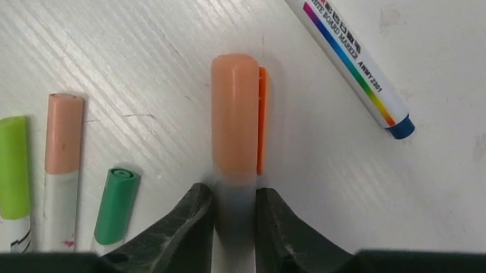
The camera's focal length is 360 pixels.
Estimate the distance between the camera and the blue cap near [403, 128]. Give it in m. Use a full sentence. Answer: Looking through the camera, the blue cap near [403, 128] is about 0.135 m away.
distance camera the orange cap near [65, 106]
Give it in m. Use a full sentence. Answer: The orange cap near [65, 106] appears at a camera distance of 0.134 m.
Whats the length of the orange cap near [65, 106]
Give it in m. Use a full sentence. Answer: At its longest, the orange cap near [65, 106] measures roughly 0.031 m.
